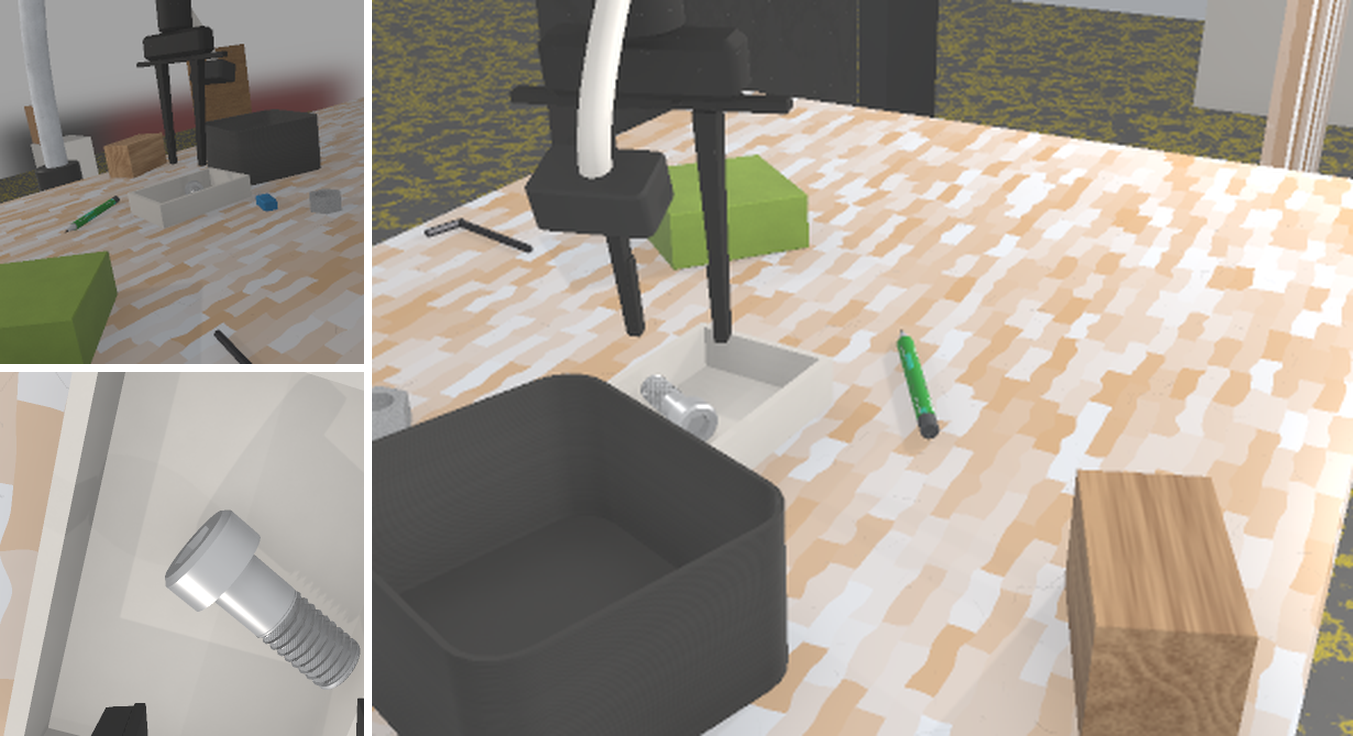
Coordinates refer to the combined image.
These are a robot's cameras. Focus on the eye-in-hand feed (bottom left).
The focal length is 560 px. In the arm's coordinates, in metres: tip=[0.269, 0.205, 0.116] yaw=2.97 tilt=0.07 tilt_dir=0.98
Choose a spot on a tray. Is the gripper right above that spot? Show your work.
Tray: at (289, 473)
Spot straight below the gripper: (254, 630)
Error right in the image ≈ 0.009 m
Error up in the image ≈ 0.036 m
Image right, in the arm's axes = (cos(yaw), sin(yaw)) = (cos(2.97), sin(2.97)) = (-0.985, 0.171)
Image up, in the arm's axes = (-sin(yaw), cos(yaw)) = (-0.171, -0.985)
Move = error right × image right + error up × image up = 0.009 × (-0.985, 0.171) + 0.036 × (-0.171, -0.985) = (-0.015, -0.034) m
New position = tip + move = (0.269, 0.205) + (-0.015, -0.034) = (0.254, 0.171) m
Distance to move = √((-0.015)² + (-0.034)²) = 0.037 m
Lined up (within 0.02 m)? 0.037 ≥ 0.02, so no
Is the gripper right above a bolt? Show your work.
Bolt: at (259, 600)
Spot straight below the gripper: (254, 630)
Error right in the image ≈ 0.001 m
Error up in the image ≈ 0.009 m
Image right, in the arm's axes = (cos(yaw), sin(yaw)) = (cos(2.97), sin(2.97)) = (-0.985, 0.171)
Image up, in the arm's axes = (-sin(yaw), cos(yaw)) = (-0.171, -0.985)
Move = error right × image right + error up × image up = 0.001 × (-0.985, 0.171) + 0.009 × (-0.171, -0.985) = (-0.003, -0.009) m
New position = tip + move = (0.269, 0.205) + (-0.003, -0.009) = (0.266, 0.196) m
Distance to move = √((-0.003)² + (-0.009)²) = 0.009 m
Lined up (within 0.02 m)? 0.009 < 0.02, so yes
